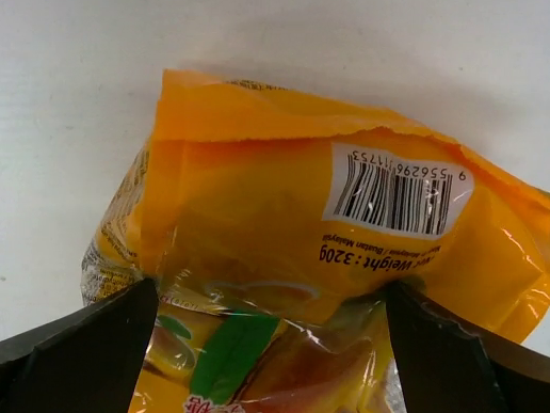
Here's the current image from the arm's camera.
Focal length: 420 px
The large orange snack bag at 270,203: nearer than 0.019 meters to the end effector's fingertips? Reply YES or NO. NO
